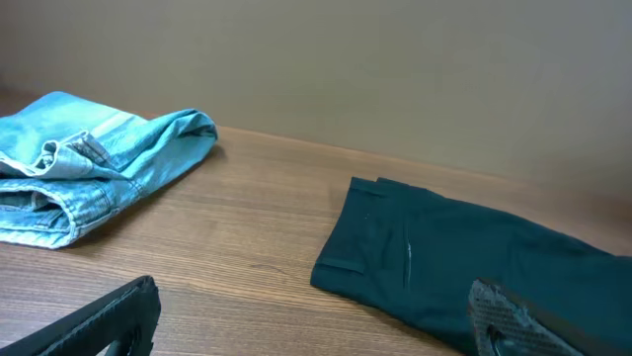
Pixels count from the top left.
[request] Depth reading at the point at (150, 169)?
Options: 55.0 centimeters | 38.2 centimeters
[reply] 38.2 centimeters
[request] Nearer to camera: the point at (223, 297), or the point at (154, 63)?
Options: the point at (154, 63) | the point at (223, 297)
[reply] the point at (223, 297)
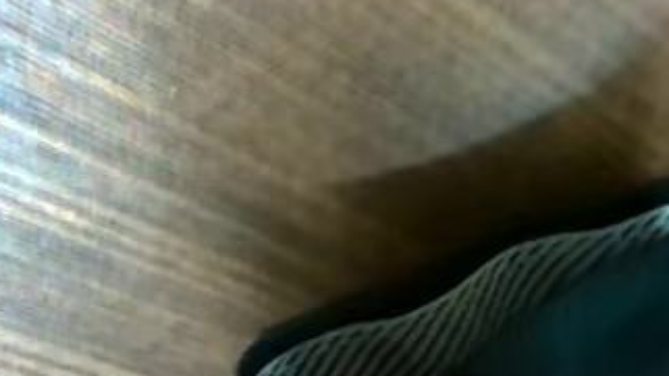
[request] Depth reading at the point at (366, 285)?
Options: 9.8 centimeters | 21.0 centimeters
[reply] 9.8 centimeters
